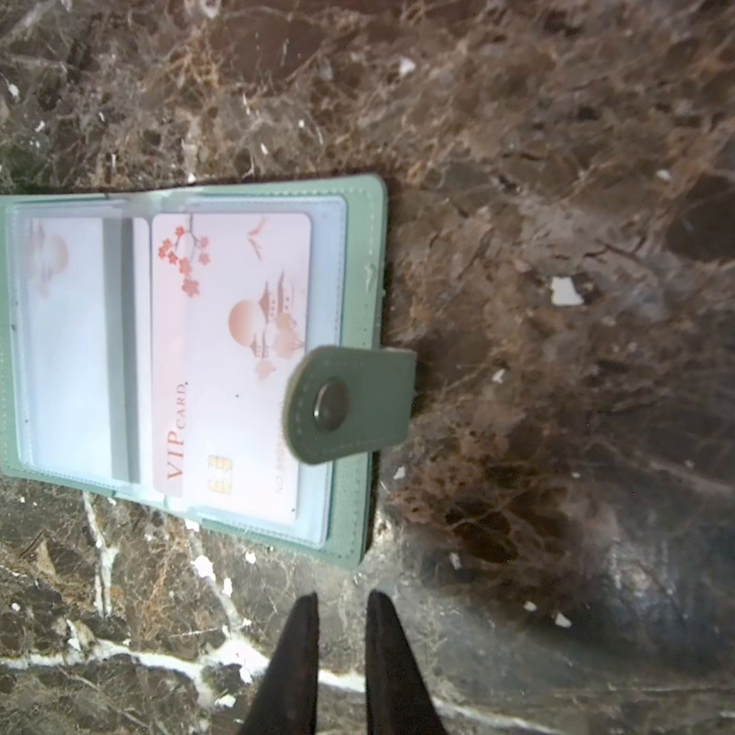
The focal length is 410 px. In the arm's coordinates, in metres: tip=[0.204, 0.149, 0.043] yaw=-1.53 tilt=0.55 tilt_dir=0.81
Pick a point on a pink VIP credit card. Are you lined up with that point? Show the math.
Pink VIP credit card: at (247, 274)
Spot straight below the gripper: (377, 549)
Offset right in the picture ≈ -0.037 m
Offset up in the picture ≈ 0.078 m
Picture right, in the arm's axes = (cos(yaw), sin(yaw)) = (cos(-1.53), sin(-1.53)) = (0.041, -0.999)
Picture up, in the arm's axes = (-sin(yaw), cos(yaw)) = (0.999, 0.041)
Move = offset right * picture right + offset up * picture up = -0.037 * (0.041, -0.999) + 0.078 * (0.999, 0.041) = (0.076, 0.040) m
Target = tip + move = (0.204, 0.149) + (0.076, 0.040) = (0.280, 0.189) m
Length of the move = sqrt(0.076^2 + 0.040^2) = 0.086 m
Lined up (within 0.02 m)? 0.086 >= 0.02, so no
